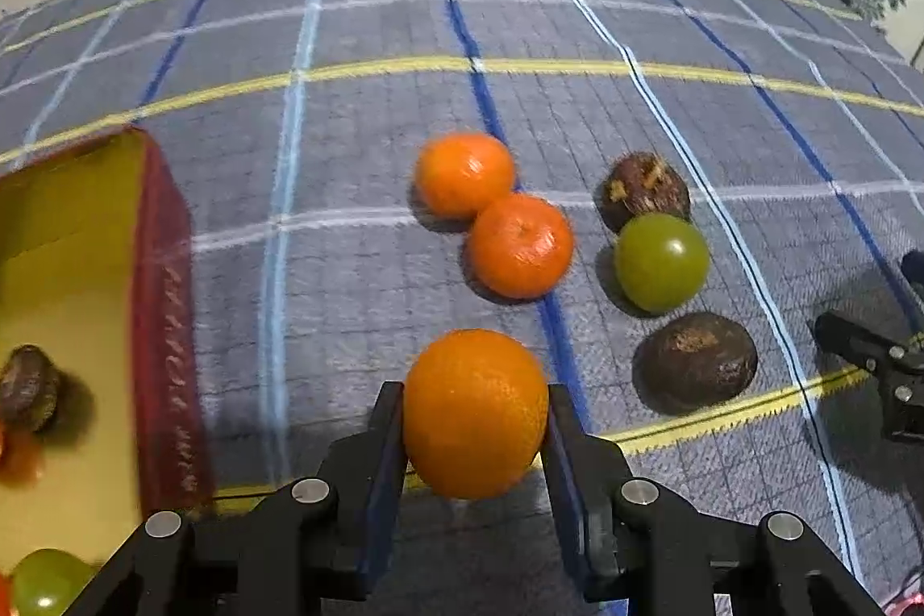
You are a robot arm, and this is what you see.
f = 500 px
**Question:** Edge to edge, how wide is the mandarin located at (475, 414)? (in mm)
**Answer:** about 30 millimeters

**Question:** Which is farther out, the green tomato located at (660, 260) or the dark brown fruit located at (646, 194)?
**Answer:** the dark brown fruit

**Question:** need distance the open toffee tin located at (164, 303) to the green tomato located at (660, 260)
(in mm)
**Answer:** about 171 millimeters

**Question:** Can you measure the dark brown fruit located at (646, 194) to the plaid tablecloth located at (390, 110)? (in mm)
**Answer:** about 136 millimeters

